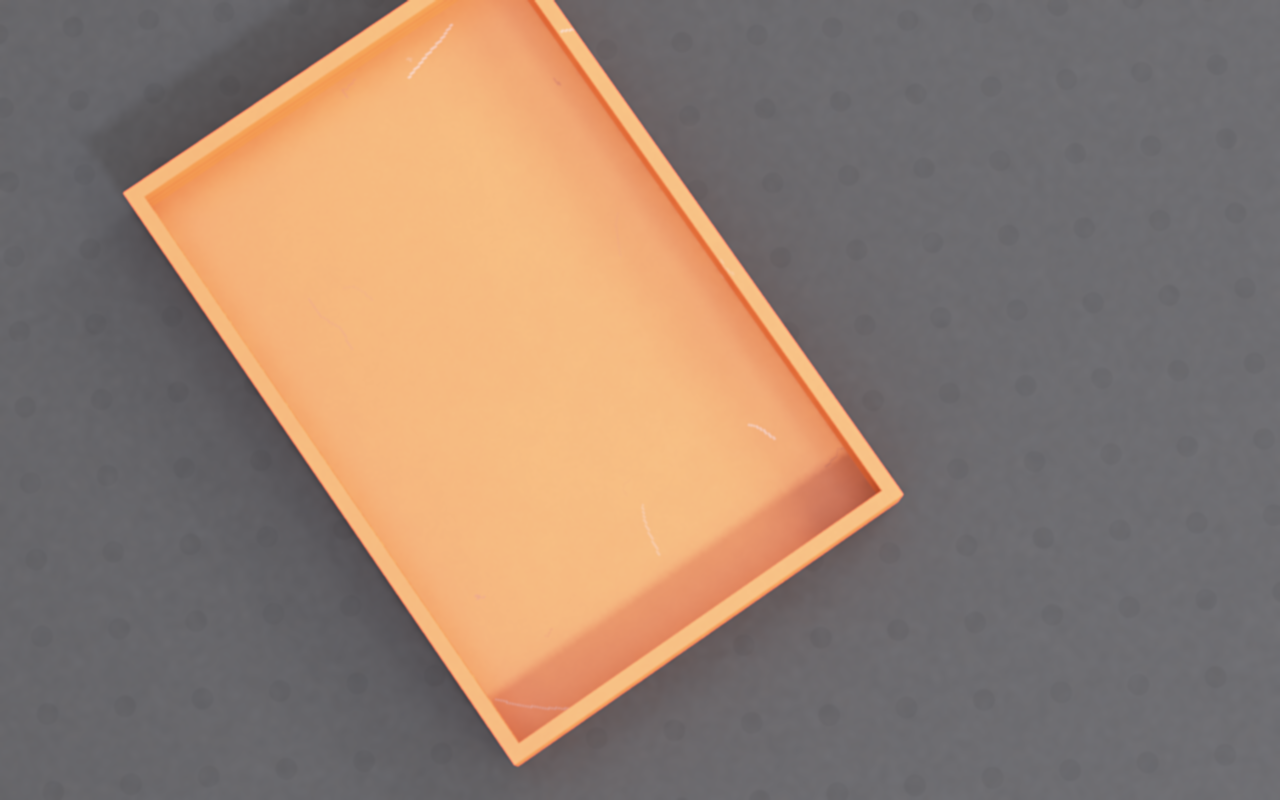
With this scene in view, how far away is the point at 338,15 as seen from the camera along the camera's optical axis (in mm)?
487

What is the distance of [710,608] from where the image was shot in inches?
18.57

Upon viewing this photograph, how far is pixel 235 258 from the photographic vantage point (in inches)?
18.85

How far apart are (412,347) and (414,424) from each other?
0.038ft

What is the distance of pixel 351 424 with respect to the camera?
1.560 feet

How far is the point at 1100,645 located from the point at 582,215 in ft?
0.333

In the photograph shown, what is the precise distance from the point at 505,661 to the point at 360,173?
0.077 metres

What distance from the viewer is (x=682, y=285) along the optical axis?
1.569ft

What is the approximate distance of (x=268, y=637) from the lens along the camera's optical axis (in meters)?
0.474

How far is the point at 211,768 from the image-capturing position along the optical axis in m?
0.472

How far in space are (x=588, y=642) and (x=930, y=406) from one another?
0.206 ft

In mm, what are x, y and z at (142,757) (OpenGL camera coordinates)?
(-74, -53, -472)

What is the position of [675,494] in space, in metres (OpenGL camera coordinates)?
(0.005, -0.014, -0.474)

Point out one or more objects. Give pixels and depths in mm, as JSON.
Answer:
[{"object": "tray", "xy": [513, 354], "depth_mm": 477}]

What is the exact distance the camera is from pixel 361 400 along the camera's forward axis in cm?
47.6
